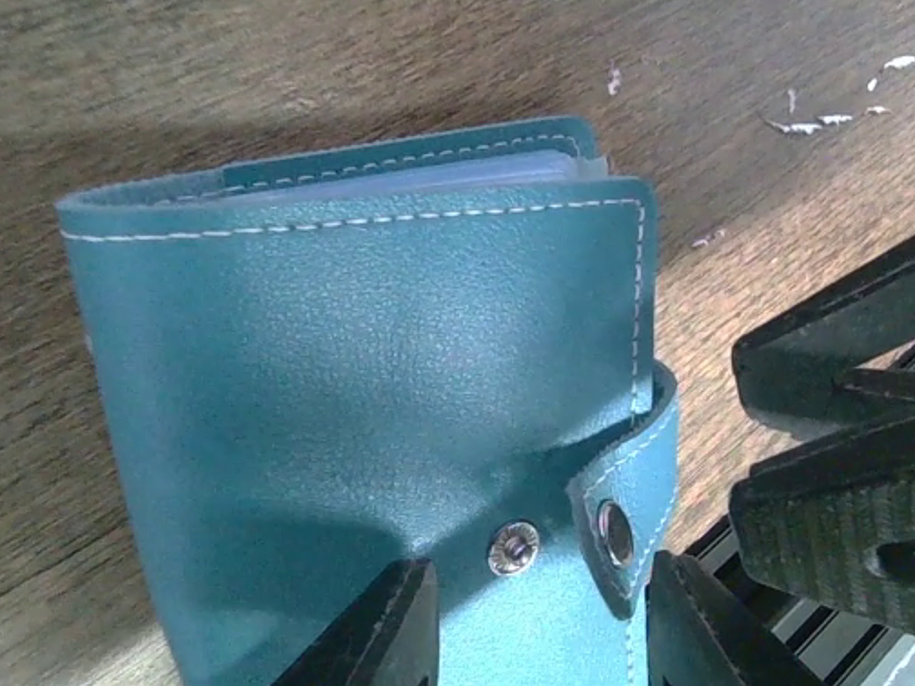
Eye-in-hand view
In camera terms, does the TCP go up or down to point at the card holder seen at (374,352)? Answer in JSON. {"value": "up"}
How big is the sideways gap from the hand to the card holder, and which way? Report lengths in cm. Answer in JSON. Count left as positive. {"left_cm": 2}
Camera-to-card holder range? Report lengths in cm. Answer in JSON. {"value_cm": 9}
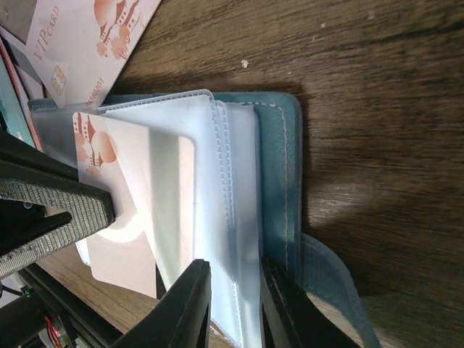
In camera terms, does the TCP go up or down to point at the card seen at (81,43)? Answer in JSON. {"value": "up"}
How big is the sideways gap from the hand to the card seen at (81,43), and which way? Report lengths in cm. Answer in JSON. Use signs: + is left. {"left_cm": 7}
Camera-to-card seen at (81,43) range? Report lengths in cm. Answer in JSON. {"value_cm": 12}
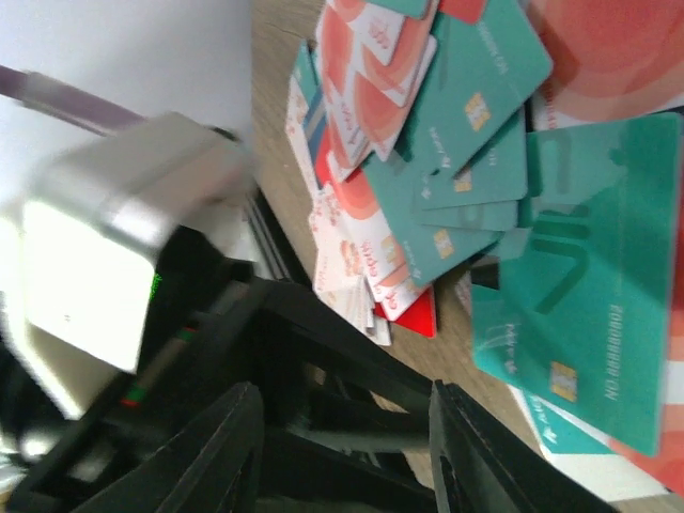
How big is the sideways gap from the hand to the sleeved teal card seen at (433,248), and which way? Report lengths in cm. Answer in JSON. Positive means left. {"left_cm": -4}
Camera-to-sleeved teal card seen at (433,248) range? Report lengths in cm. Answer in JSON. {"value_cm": 17}
